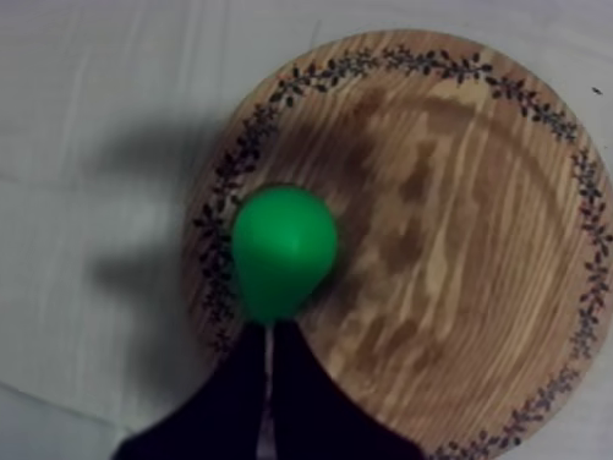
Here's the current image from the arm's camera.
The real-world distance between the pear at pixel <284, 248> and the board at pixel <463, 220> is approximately 127 millimetres.
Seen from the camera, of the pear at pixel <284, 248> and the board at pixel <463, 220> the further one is the board.
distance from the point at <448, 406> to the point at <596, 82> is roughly 267 millimetres
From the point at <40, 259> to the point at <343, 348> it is 227 millimetres.
